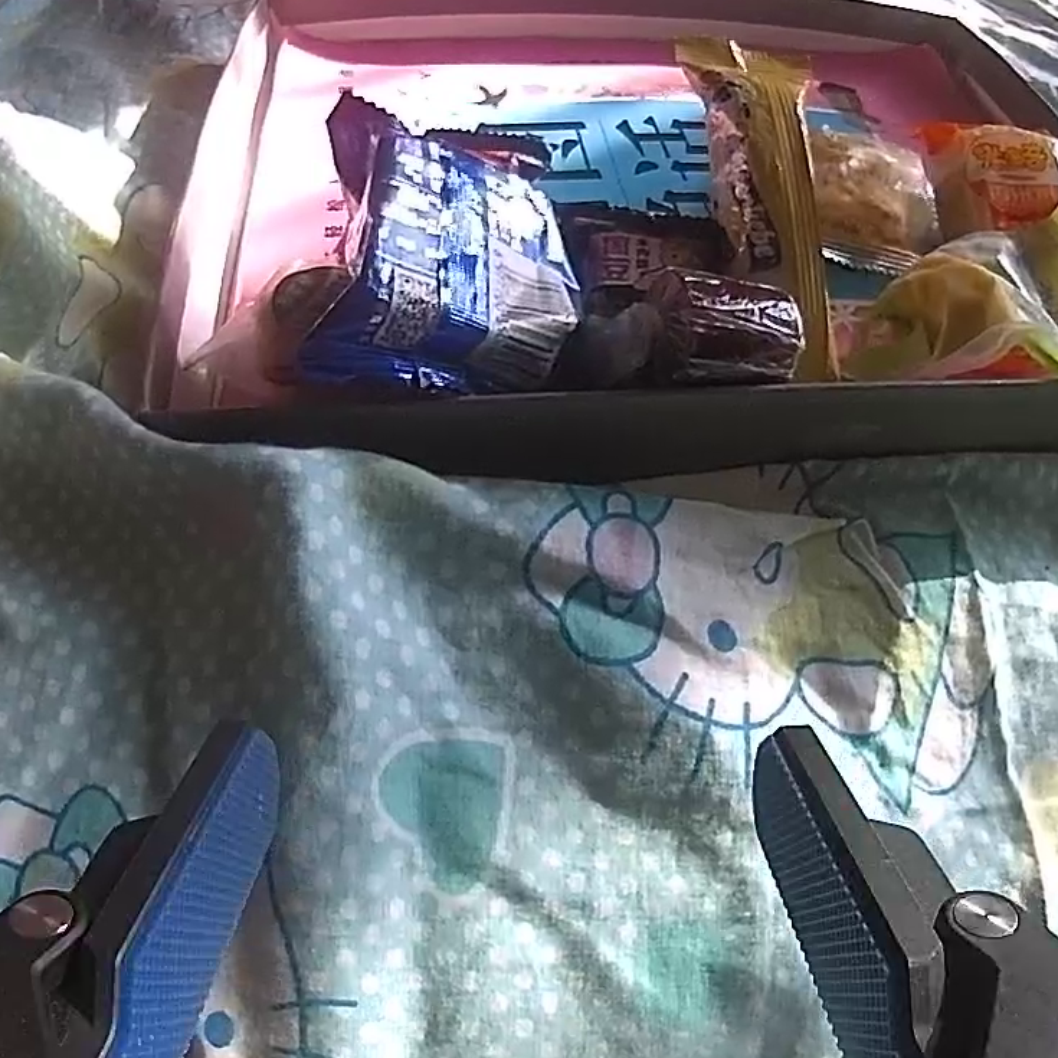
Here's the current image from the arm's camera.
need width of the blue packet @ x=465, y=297 50 millimeters
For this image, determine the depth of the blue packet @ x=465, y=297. 171 millimeters
